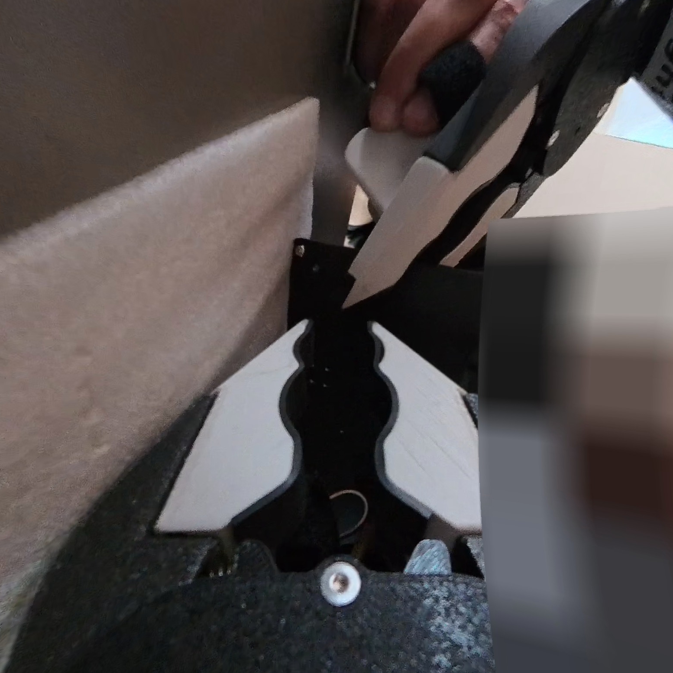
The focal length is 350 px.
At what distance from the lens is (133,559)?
5.7 cm

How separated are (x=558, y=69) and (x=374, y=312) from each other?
0.350ft

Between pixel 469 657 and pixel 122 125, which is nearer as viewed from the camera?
pixel 469 657

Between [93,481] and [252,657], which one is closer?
[252,657]

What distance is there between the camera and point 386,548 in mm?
184

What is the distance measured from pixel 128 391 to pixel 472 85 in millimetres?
150

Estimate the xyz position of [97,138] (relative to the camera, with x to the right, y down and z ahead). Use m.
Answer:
(-0.038, -0.031, 0.058)

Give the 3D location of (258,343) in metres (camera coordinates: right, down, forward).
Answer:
(-0.032, 0.004, 0.147)

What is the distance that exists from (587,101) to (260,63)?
0.437 ft

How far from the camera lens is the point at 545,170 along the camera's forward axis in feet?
0.55

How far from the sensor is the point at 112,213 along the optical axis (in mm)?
64

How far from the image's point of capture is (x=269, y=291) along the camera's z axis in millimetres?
148

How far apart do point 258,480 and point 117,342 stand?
0.04 m

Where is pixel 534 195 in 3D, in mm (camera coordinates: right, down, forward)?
(695, -486, 1237)

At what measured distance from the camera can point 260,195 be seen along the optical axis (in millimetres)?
120

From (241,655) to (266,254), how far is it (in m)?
0.12

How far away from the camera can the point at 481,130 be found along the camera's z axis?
0.12 meters

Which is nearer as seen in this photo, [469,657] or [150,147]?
[469,657]

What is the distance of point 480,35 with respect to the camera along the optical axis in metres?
0.14

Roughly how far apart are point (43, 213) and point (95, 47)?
1.02 inches

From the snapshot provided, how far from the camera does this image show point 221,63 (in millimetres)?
87
